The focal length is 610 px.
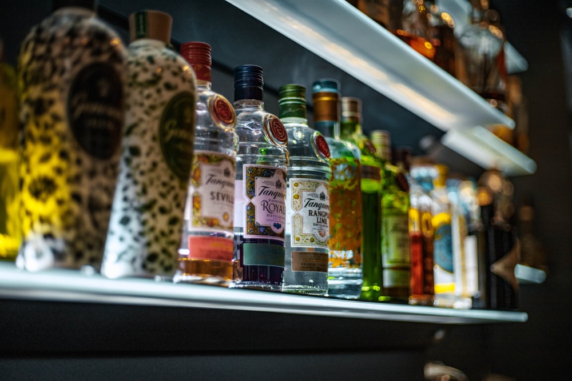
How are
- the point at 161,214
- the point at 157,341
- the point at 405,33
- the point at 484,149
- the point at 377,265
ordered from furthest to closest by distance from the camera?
1. the point at 484,149
2. the point at 405,33
3. the point at 377,265
4. the point at 157,341
5. the point at 161,214

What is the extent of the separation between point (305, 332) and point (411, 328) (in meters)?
0.44

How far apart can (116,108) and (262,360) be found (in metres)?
0.76

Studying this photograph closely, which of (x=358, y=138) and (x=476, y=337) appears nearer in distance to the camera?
(x=358, y=138)

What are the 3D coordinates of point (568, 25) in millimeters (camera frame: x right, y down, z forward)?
(1127, -656, 2436)

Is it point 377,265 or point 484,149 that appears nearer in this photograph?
point 377,265

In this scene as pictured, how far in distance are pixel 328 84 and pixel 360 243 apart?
0.95 feet

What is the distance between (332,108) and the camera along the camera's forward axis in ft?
3.59

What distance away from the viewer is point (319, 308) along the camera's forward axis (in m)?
0.89

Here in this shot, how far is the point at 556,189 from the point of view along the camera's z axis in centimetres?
229

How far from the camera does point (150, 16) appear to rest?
25.7 inches

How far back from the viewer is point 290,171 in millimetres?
1001

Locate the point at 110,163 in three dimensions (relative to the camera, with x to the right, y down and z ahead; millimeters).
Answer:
(-156, -24, 543)

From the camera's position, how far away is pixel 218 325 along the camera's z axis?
104 cm

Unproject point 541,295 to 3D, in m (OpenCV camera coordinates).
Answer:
(0.93, 0.38, 2.23)

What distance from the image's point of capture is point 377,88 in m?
1.42

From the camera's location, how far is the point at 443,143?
6.70 feet

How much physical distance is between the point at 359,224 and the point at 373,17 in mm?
427

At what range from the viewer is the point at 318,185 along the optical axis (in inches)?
37.7

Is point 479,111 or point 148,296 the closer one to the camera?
point 148,296

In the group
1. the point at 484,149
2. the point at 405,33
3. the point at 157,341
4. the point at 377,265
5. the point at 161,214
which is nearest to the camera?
the point at 161,214

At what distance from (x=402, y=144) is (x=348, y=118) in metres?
0.65

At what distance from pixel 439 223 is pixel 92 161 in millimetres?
1153
